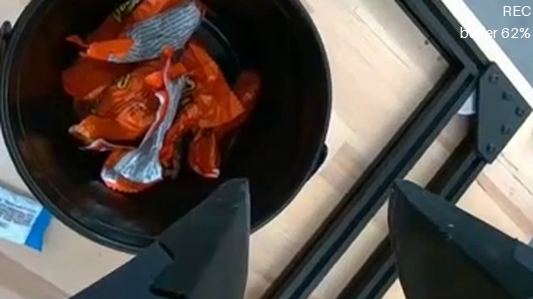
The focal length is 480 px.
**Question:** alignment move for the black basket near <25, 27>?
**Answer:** 11.5 centimetres to the left, 2.6 centimetres up

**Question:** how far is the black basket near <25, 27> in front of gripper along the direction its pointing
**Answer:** 9.5 centimetres

